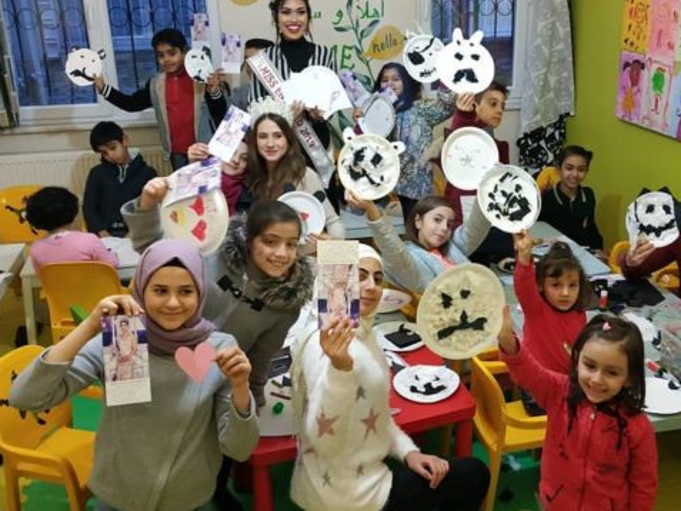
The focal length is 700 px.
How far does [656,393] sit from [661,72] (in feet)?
7.77

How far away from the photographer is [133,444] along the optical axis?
204cm

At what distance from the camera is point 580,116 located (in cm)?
506

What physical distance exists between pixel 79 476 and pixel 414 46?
2.90m

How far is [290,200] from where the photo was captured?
3.14 m

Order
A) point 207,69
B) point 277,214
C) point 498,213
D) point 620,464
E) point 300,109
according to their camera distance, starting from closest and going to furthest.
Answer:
point 620,464 → point 277,214 → point 498,213 → point 300,109 → point 207,69

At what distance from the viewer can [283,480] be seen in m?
2.93

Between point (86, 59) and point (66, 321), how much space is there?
193 centimetres

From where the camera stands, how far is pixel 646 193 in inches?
125

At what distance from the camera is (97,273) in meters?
3.31

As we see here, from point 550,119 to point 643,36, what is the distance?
3.48 ft

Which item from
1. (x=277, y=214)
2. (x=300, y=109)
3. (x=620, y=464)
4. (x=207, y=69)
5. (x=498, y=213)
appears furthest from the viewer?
(x=207, y=69)

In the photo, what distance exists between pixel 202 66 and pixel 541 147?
253 cm

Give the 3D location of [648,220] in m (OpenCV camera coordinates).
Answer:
(1.41, -0.16, 3.12)

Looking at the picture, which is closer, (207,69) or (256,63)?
(256,63)

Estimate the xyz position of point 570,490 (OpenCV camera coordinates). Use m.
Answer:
(0.64, 0.65, 1.92)

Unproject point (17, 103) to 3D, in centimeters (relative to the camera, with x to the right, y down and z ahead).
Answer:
(-214, -102, 490)

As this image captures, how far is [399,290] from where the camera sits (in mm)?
3189

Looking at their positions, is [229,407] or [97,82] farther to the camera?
[97,82]

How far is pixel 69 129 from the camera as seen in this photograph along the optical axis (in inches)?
198

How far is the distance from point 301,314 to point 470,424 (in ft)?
2.62

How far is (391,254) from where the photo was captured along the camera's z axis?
9.43 feet

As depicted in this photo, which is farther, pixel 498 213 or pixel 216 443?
pixel 498 213
